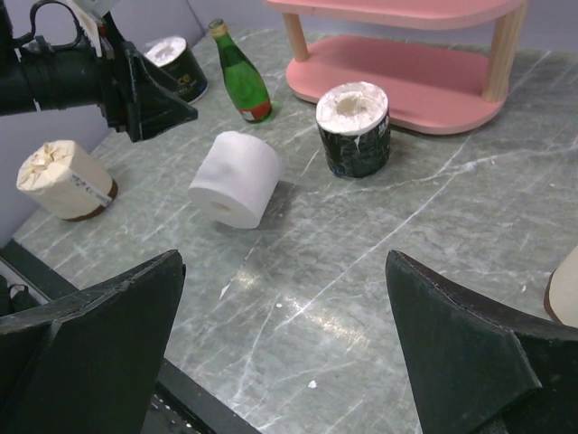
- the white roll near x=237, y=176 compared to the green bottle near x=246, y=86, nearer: The white roll.
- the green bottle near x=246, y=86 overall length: 19 cm.
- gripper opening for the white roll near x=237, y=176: 10 cm.
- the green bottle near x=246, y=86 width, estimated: 5 cm.
